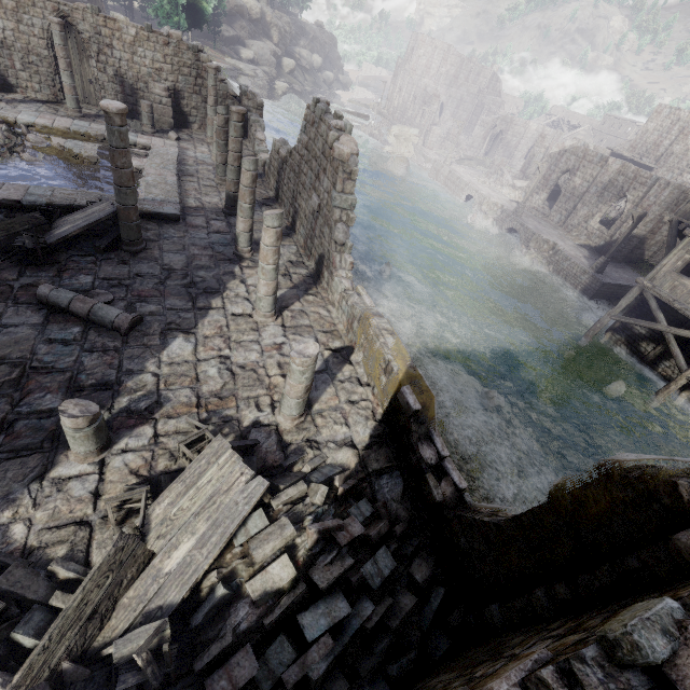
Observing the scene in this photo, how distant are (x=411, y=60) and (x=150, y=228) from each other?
69591 mm

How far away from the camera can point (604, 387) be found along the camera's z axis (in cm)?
1836

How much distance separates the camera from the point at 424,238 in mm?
28656

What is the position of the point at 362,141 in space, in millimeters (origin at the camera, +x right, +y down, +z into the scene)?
(2652, -30300, 51438)

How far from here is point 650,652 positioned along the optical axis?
229 cm

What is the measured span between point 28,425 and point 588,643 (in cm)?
869

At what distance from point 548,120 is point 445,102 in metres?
24.3

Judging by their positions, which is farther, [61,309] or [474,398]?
[474,398]

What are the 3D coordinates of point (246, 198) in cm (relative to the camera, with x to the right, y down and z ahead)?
(-321, -476, 1124)

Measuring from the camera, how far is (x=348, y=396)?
29.8 feet

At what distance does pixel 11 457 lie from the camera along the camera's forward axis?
19.6ft

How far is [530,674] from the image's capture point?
262 cm

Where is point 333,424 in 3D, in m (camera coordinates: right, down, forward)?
(-0.27, 1.91, 8.31)

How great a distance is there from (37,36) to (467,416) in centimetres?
2862

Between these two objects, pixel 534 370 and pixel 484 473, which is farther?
pixel 534 370

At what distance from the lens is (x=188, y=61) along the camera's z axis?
813 inches

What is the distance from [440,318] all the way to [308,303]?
10.5 meters

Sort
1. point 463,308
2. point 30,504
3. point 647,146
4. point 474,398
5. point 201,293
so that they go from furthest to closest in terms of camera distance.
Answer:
1. point 647,146
2. point 463,308
3. point 474,398
4. point 201,293
5. point 30,504

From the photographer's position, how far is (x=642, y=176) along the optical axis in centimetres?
2811

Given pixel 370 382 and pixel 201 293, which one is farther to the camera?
pixel 201 293

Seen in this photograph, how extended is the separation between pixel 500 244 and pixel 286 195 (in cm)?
2306

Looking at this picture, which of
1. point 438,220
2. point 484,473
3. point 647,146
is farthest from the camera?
point 647,146

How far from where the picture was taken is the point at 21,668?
4008mm
